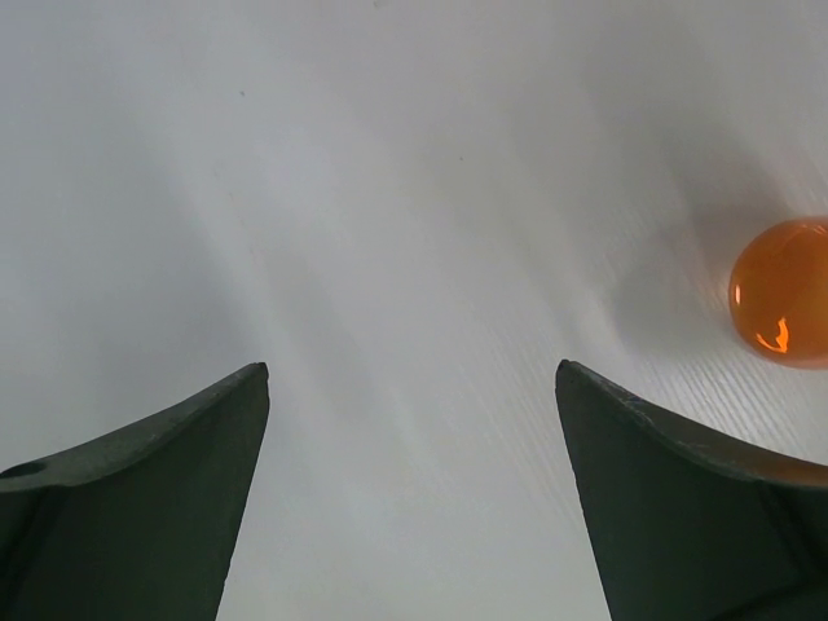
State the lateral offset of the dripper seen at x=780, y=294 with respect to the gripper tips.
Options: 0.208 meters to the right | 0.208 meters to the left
0.208 meters to the right
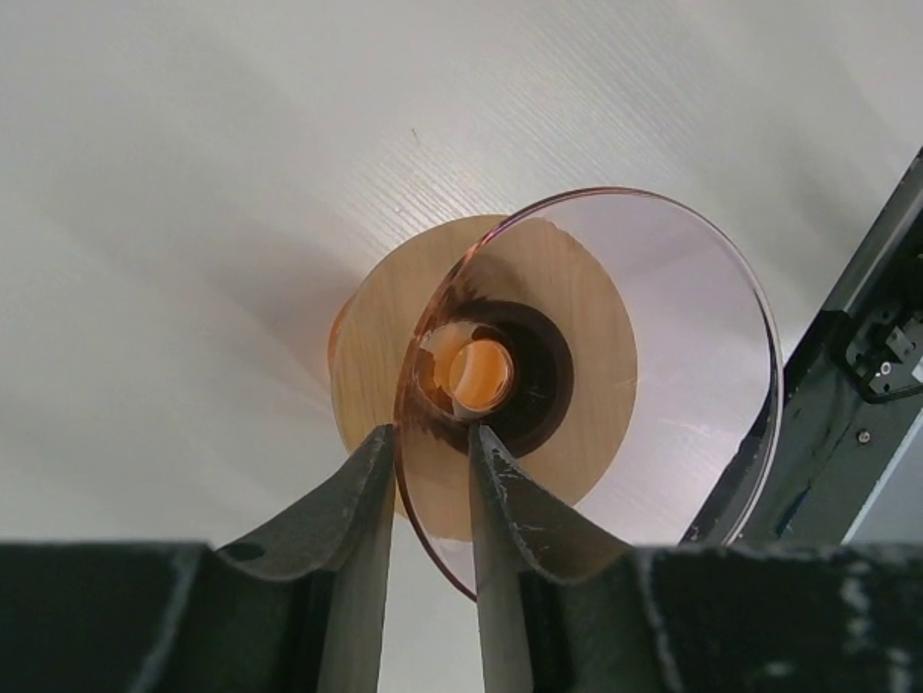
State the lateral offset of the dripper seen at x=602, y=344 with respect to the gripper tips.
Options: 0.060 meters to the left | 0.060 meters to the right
0.060 meters to the right
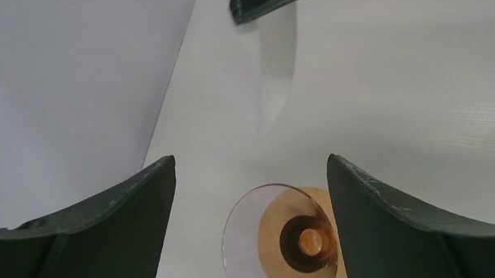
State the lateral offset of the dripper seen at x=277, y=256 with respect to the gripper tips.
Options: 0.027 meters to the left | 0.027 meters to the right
0.027 meters to the right
